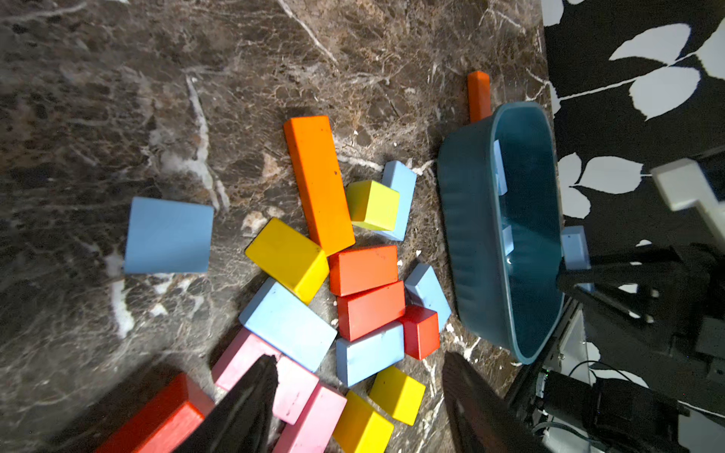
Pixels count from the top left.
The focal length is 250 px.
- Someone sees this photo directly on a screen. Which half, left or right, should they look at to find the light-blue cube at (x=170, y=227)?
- left
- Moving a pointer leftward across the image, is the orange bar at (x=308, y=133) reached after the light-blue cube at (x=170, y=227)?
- no
